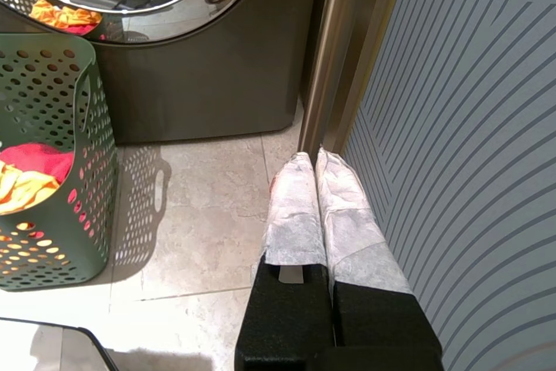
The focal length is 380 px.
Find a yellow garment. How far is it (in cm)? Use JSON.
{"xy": [65, 17], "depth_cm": 64.6}
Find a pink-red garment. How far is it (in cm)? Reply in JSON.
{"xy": [34, 156], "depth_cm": 70.2}
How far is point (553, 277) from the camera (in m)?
0.20
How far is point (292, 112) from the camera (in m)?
0.96
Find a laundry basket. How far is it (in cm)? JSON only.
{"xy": [2, 88], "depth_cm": 73.0}
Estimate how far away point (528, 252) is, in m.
0.22
